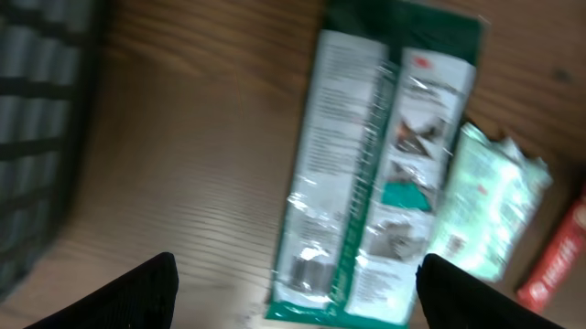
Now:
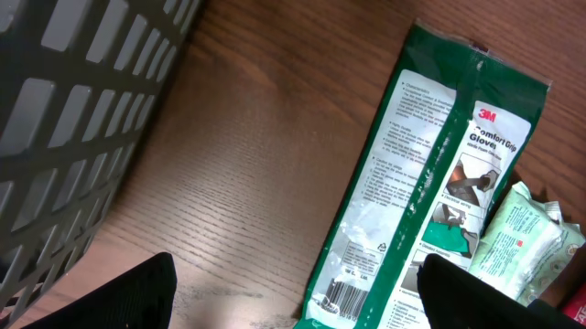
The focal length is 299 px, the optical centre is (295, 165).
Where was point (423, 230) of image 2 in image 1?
[376, 192]
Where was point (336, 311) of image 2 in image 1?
[305, 289]
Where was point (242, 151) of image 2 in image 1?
[180, 144]
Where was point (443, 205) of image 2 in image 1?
[393, 163]
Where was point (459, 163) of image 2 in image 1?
[402, 117]
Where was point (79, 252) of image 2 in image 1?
[22, 269]
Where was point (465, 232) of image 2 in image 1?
[421, 187]
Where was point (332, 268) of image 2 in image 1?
[292, 246]
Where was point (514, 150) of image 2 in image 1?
[456, 94]
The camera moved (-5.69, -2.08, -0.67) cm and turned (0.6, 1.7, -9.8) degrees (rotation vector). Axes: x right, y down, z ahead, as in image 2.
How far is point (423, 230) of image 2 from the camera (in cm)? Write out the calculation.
Match in image 1: (376, 192)
Lens distortion: small
Corrected for the turn = (376, 192) rotated by (-0.6, -1.7, 9.8) degrees = (361, 208)
Shift in x = 361 - 423 = -62 px
Pixels from centre = 361 - 295 = 66 px
Depth = (focal length * move right - pixels from centre * move ahead) / shift = (299 * (-5.69) - 66 * (-0.67)) / (-62) = (-1701.31 - (-44.22)) / (-62) = -1657.09 / (-62) = 26.7 cm
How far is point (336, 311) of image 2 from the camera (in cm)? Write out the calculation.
Match in image 1: (305, 289)
Lens distortion: small
Corrected for the turn = (305, 289) rotated by (-0.6, -1.7, 9.8) degrees = (275, 292)
Shift in x = 275 - 336 = -61 px
Pixels from centre = 275 - 295 = -20 px
Depth = (focal length * move right - pixels from centre * move ahead) / shift = (299 * (-5.69) - (-20) * (-0.67)) / (-61) = (-1701.31 - 13.4) / (-61) = -1714.71 / (-61) = 28.1 cm
